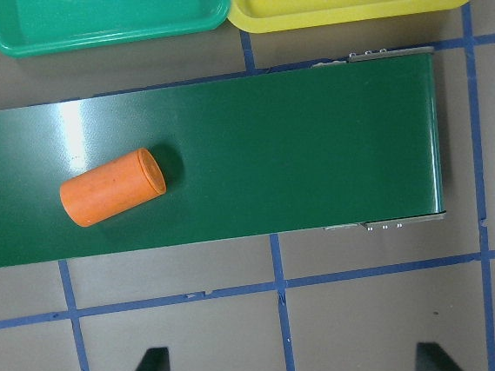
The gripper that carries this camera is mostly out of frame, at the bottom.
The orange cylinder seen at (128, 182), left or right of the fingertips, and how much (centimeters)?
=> 13.0 centimeters to the left.
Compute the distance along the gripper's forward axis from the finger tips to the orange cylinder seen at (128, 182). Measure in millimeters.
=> Approx. 208 millimeters.
